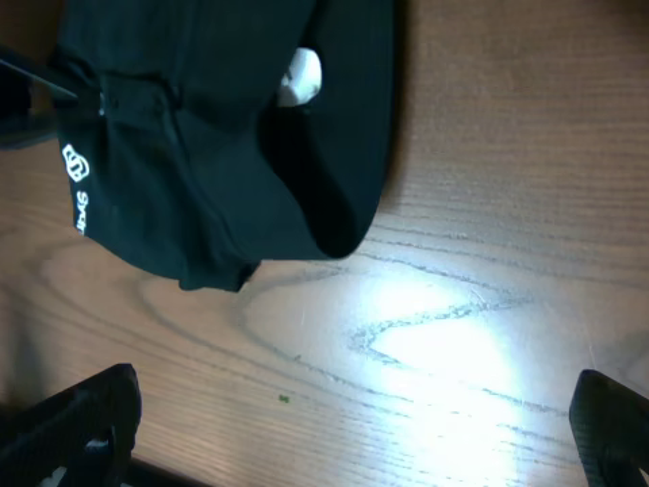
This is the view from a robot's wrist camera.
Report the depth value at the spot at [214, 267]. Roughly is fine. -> 29 cm
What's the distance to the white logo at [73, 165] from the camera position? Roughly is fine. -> 30 cm
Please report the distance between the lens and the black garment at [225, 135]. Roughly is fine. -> 25 cm
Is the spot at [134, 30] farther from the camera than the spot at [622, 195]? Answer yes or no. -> Yes
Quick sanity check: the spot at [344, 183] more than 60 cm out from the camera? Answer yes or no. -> No
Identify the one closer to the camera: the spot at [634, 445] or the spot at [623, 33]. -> The spot at [634, 445]
